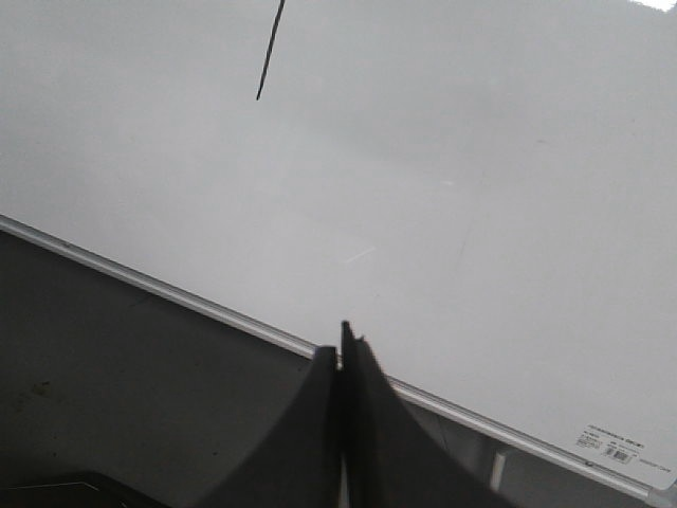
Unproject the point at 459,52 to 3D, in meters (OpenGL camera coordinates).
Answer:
(0.081, 0.124, -0.343)

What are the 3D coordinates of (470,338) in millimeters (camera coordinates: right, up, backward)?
(113, -81, -439)

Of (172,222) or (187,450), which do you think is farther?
(187,450)

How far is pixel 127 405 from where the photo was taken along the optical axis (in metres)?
1.128

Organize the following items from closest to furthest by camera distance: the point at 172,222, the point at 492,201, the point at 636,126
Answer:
the point at 636,126
the point at 492,201
the point at 172,222

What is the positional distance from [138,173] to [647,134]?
1.293 ft

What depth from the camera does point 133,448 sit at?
1090mm

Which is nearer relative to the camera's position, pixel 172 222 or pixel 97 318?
pixel 172 222

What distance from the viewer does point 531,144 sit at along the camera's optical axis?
0.355 meters

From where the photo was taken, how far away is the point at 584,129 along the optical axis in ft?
1.121

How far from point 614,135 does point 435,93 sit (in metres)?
0.118

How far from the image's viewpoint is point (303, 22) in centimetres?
36.5

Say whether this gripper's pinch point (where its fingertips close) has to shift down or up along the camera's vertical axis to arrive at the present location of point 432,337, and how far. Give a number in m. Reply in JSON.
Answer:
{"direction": "down", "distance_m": 0.050}

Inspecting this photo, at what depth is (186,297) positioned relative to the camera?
1.671 ft

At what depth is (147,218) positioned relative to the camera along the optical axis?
48.2cm

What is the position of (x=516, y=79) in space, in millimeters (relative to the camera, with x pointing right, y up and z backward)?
(118, 105, -340)

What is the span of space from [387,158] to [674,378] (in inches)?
10.81

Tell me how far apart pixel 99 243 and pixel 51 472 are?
2.575 ft

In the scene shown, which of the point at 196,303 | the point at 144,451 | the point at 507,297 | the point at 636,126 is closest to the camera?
the point at 636,126

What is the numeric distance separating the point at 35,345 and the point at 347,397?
128.5 cm

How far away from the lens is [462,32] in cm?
33.7

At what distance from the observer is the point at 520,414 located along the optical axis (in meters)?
0.458

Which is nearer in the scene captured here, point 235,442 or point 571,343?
point 571,343

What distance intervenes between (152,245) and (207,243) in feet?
0.194

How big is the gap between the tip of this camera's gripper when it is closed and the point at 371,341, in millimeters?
361

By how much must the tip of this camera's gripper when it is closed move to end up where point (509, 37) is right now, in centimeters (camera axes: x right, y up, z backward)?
(10.7, 16.1, -21.4)

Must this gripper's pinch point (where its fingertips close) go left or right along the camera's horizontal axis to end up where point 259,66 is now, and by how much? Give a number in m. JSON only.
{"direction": "left", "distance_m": 0.059}
